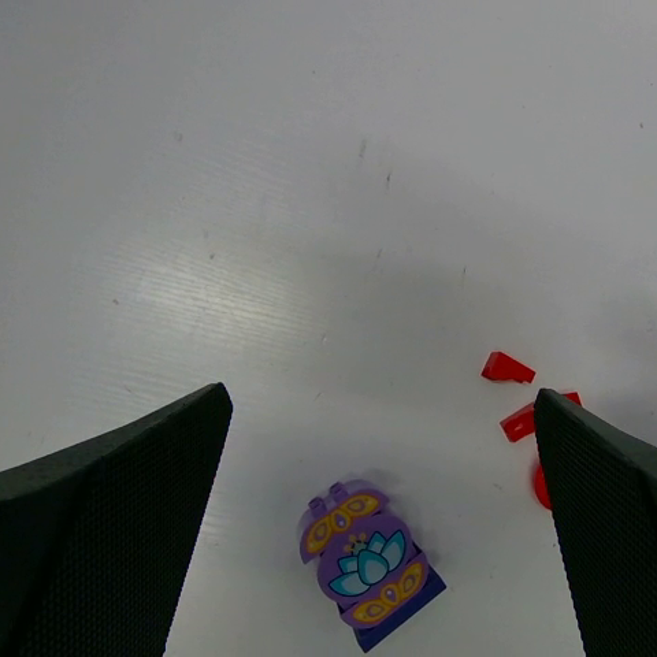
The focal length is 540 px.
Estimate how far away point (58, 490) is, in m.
0.078
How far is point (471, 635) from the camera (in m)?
0.371
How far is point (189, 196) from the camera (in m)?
0.349
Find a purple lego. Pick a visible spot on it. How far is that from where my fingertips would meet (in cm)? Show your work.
Where the fingertips would meet: pixel (379, 395), depth ≈ 14.9 cm
Purple lego: pixel (379, 578), depth ≈ 32.8 cm
Ahead = object depth - fingertip depth = 32.8 - 14.9 = 17.9 cm
Right of the fingertips ≈ -0.7 cm
Down from the fingertips ≈ 13.4 cm
Total distance = √(ahead² + right² + down²) = √(17.9² + (-0.7)² + 13.4²) = 22.4 cm
